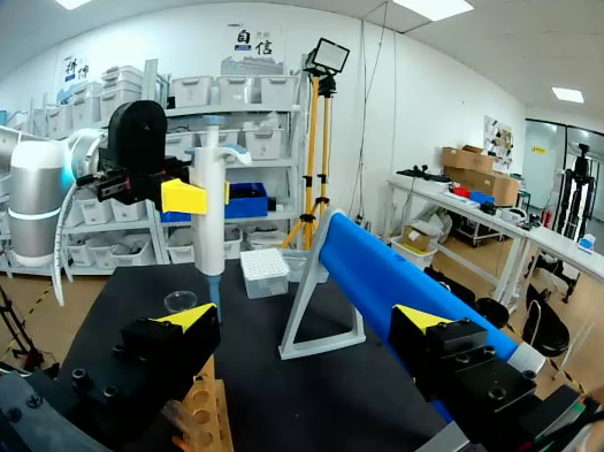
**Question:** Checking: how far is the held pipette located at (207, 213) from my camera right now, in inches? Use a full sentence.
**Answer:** Seen from the camera, the held pipette located at (207, 213) lies at a depth of 7.5 inches.

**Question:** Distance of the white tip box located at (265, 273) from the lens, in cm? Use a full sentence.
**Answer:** Along the camera's viewing axis, the white tip box located at (265, 273) is 55.0 centimeters out.

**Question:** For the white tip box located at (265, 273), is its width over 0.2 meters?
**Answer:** No

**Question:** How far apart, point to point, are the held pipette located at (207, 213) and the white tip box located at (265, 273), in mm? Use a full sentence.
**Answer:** The actual distance between the held pipette located at (207, 213) and the white tip box located at (265, 273) is close to 380 millimeters.

